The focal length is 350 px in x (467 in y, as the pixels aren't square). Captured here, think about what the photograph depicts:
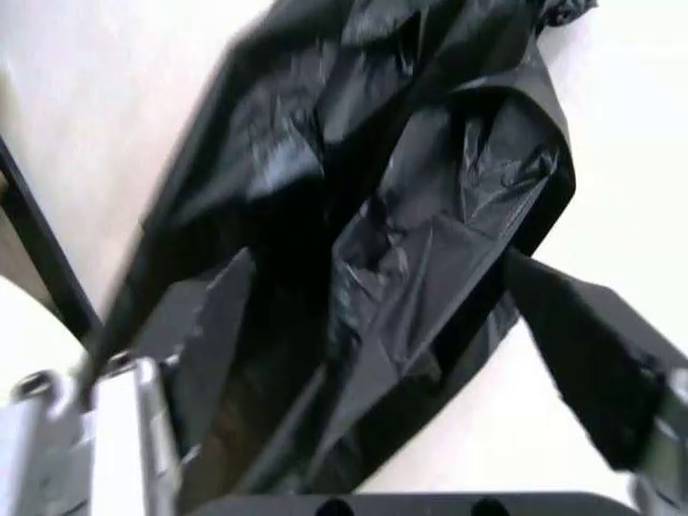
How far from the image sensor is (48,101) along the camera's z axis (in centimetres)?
44.3

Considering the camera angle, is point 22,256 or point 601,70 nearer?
point 601,70

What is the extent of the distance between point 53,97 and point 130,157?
138 millimetres

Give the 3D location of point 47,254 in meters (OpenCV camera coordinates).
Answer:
(-0.392, -0.004, 0.464)

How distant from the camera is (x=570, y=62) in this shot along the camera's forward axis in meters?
0.27

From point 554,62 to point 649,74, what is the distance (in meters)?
0.07

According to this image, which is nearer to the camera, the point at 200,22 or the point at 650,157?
the point at 650,157

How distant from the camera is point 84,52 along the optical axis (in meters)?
0.42

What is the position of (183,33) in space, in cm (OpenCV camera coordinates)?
(-17.0, -18.3, 37.6)

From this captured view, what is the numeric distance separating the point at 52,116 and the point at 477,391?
1.833 feet

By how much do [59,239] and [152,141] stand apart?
0.616ft

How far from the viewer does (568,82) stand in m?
0.27

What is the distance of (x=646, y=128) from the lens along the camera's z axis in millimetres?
259

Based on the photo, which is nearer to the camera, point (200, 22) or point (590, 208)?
point (590, 208)

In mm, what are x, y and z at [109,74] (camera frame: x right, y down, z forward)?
(-274, -164, 411)

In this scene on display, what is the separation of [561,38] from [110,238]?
501 millimetres

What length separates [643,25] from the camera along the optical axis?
0.26 meters

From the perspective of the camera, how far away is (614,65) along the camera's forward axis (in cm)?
26.3

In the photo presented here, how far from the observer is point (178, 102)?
383mm

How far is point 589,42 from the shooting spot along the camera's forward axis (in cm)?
26.8

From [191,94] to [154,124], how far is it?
0.188 feet
